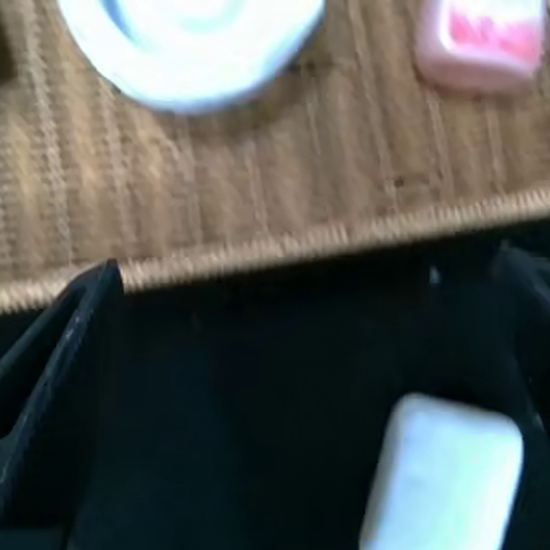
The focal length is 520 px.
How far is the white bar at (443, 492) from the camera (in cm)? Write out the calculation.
Real span: about 6.3 cm
Endpoints: (375, 475), (512, 509)
Span in pixels = sqrt((512 - 375)^2 + (509 - 475)^2) = 141 px
Depth = focal length * real span / span in pixels = 520 * 6.3 / 141 = 23.2 cm
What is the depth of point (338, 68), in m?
0.24
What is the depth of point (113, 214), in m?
0.23
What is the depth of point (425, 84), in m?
0.24
